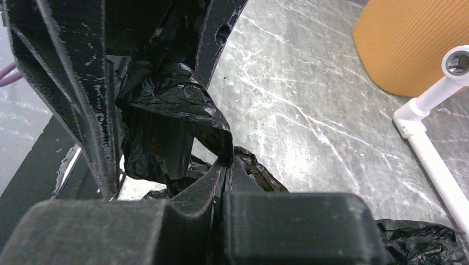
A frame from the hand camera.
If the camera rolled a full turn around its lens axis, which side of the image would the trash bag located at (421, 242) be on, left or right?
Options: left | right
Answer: right
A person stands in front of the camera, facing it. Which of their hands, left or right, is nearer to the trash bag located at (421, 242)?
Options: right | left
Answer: left
